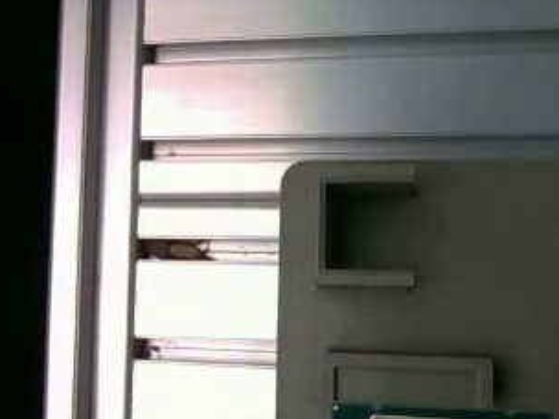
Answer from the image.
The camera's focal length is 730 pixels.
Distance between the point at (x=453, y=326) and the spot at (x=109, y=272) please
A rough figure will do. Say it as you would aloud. thirteen centimetres
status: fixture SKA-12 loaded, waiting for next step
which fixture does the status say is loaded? the status says fixture SKA-12 is loaded.
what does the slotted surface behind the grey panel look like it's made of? silvery metal, probably aluminium
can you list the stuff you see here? a grey panel with raised frames, slotted metal profiles, and part of a green board at the bottom edge.
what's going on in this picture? a flat grey panel with raised rectangular frames sits on a silvery slotted metal surface, with the edge of a green circuit board poking in at the bottom.
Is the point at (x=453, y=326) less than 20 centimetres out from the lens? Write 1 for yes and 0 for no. 0
